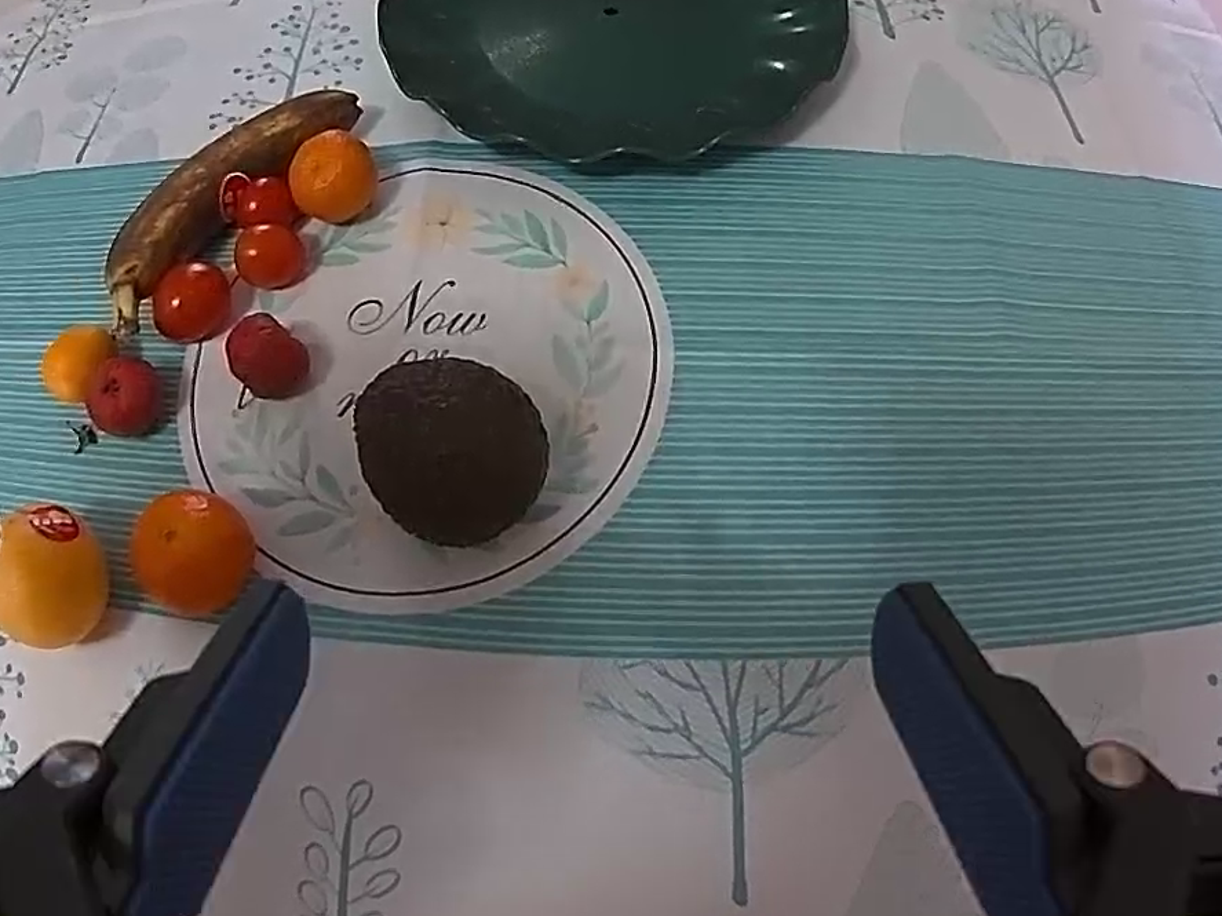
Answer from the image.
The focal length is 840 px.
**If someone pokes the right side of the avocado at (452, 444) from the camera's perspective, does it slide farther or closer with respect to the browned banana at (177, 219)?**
closer

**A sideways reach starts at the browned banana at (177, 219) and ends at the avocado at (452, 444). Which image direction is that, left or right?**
right

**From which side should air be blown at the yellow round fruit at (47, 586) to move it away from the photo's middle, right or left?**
right

